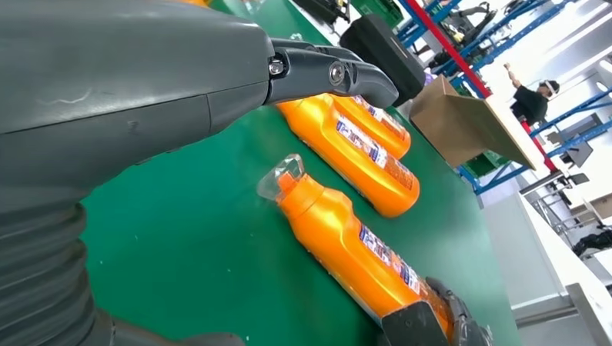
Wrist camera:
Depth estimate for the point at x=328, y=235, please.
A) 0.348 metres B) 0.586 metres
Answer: A
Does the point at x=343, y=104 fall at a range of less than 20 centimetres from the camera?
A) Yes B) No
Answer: B
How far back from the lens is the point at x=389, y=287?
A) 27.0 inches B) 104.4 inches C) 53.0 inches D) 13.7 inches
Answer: D
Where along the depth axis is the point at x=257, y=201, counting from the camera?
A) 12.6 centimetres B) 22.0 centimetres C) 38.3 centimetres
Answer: C
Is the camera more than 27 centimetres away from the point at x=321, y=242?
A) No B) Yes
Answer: B
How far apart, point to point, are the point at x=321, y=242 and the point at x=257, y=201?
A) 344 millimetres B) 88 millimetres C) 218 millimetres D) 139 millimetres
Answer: B
